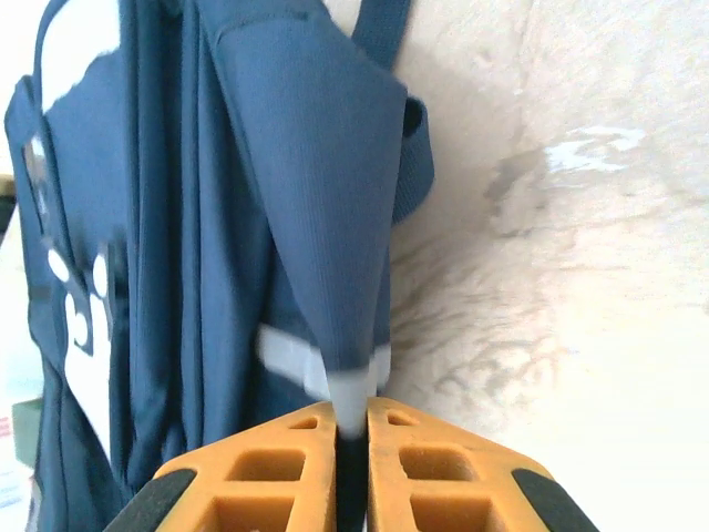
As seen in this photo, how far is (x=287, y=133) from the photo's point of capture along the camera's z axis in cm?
9.5

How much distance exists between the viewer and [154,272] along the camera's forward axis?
154 millimetres

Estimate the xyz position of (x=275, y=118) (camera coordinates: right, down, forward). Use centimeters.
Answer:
(-1.7, -3.3, 9.8)

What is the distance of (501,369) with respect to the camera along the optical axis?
0.469 ft

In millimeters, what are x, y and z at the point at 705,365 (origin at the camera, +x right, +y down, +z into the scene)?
(88, 25, 108)

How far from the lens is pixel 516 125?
0.135m

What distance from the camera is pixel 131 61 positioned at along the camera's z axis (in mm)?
147

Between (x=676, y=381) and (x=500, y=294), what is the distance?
51 millimetres

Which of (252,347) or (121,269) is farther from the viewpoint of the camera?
(121,269)

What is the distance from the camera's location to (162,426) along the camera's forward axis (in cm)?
16.8

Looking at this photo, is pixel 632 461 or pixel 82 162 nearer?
pixel 632 461

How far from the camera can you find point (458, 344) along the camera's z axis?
6.03 inches

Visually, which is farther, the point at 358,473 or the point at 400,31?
the point at 400,31

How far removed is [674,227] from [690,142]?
0.069 feet

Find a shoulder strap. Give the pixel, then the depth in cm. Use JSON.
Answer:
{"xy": [332, 222], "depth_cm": 8.9}

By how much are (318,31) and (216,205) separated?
55 millimetres

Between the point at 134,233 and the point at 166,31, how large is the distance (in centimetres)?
7.1

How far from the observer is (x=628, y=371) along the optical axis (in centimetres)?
11.9
